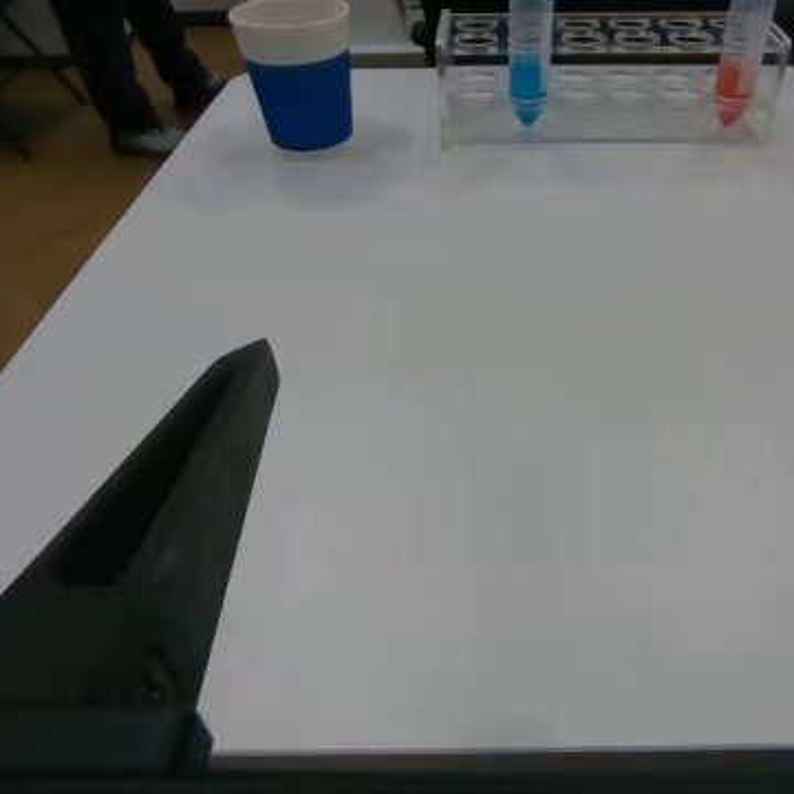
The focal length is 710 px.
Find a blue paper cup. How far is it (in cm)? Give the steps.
Position in the image: (294, 31)
Opposite edges: (253, 77), (349, 72)
Span in pixels = √((349 − 253)² + (77 − 72)²) = 96 px
Real span ≈ 6.2 cm
Depth = focal length × real span / span in pixels = 710 × 6.2 / 96 = 45.9 cm
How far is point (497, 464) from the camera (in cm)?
29.7
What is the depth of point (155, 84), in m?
2.470
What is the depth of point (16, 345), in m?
1.498
